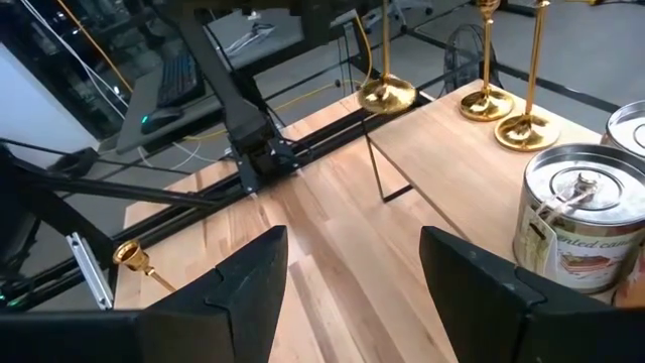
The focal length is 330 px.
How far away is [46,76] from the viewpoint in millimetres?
2822

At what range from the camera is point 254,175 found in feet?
2.28

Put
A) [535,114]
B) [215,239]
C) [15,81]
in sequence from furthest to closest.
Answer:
[15,81] > [215,239] > [535,114]

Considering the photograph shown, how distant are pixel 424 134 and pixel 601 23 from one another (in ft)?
9.37

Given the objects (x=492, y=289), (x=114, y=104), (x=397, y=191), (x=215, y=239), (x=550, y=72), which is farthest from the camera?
(x=114, y=104)

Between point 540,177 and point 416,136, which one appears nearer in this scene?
point 540,177

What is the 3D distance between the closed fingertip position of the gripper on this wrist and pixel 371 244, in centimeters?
41.9

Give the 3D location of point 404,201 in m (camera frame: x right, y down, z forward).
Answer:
(0.130, 0.034, 0.558)

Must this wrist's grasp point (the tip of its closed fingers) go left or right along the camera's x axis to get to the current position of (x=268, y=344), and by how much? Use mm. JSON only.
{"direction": "left", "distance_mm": 26}

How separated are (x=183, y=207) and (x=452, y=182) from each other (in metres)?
0.56

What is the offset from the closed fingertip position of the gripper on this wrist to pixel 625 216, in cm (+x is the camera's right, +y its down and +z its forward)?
(16.6, 0.2, 8.3)

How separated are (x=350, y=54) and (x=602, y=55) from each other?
187.3 cm

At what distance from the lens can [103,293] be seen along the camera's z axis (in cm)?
58.6

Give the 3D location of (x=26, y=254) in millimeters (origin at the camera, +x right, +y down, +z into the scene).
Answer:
(-2200, 534, 2346)

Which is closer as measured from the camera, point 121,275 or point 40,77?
point 121,275

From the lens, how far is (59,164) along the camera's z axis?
118.68 inches

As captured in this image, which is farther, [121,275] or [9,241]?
[9,241]

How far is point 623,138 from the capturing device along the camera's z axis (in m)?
0.23

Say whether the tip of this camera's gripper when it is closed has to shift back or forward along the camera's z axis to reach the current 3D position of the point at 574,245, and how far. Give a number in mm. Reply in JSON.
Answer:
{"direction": "forward", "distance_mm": 105}

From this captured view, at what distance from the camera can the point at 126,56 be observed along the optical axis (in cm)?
303.8

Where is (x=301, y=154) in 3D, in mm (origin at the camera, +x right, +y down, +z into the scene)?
(-59, -58, 714)

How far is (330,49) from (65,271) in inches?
126.71

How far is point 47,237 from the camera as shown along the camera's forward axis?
244.2cm

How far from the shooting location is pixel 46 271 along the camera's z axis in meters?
0.67

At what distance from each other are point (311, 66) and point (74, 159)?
95.66 inches

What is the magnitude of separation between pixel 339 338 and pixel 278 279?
1.251 ft

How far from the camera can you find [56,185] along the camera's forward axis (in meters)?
0.53
